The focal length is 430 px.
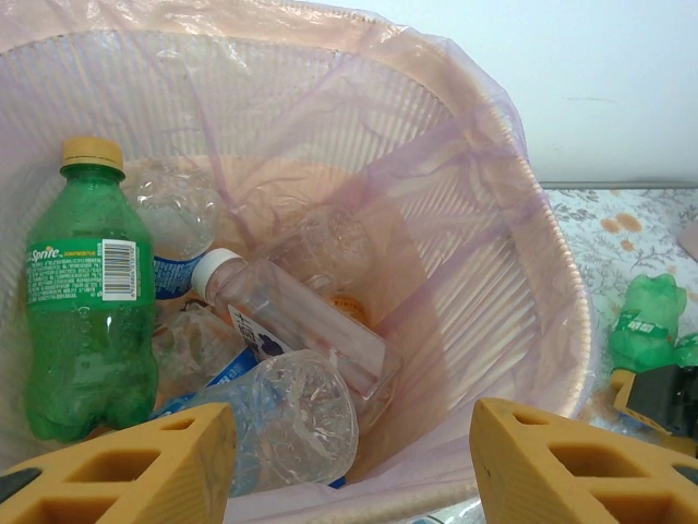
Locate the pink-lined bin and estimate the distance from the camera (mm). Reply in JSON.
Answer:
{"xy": [551, 284], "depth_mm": 161}

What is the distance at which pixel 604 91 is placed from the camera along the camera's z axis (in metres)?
0.61

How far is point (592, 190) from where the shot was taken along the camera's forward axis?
688 mm

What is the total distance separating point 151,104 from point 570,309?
0.798ft

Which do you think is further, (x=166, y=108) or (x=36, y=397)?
(x=166, y=108)

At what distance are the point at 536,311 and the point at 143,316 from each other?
192 mm

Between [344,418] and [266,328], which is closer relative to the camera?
[344,418]

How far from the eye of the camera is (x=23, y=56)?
7.90 inches

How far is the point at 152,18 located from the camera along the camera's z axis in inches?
8.59

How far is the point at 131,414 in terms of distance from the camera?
0.22 metres

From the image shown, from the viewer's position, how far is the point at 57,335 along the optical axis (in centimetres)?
20.7

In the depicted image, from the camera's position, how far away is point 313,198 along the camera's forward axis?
1.082 feet

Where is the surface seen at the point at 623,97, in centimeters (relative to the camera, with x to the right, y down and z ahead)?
(40.8, -24.1, 62.2)

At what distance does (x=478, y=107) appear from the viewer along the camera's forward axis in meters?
0.22

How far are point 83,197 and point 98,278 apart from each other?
0.05 metres

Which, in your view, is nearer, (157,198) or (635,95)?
(157,198)

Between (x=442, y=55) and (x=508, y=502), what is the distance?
0.22 meters

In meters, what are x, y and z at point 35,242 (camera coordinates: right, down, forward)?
(-0.156, -0.010, 0.214)
